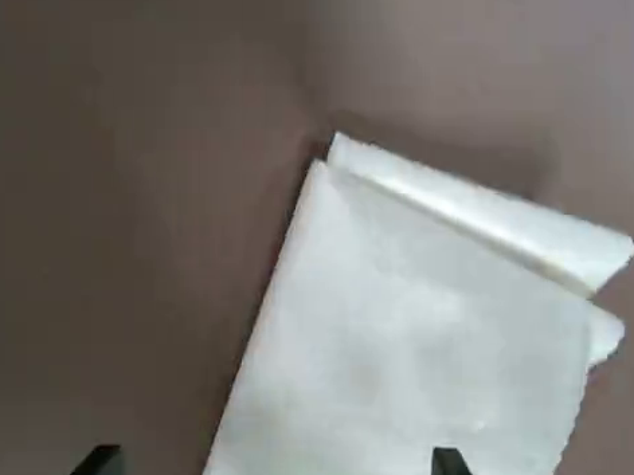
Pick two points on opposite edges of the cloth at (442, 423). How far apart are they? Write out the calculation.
True size ≈ 16.9 cm
Edge pixels: (244, 354), (556, 463)
Apparent size = √((556 - 244)² + (463 - 354)²) = 330 px
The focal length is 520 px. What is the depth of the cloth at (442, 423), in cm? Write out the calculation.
Depth = focal length · true size / apparent size = 520 · 16.9 / 330 = 26.6 cm
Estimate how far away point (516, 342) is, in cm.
25.3
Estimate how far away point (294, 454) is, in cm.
26.8
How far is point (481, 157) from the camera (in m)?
0.29
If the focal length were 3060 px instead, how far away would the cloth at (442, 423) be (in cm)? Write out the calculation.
Depth = focal length · true size / apparent size = 3060 · 16.9 / 330 = 156.7 cm
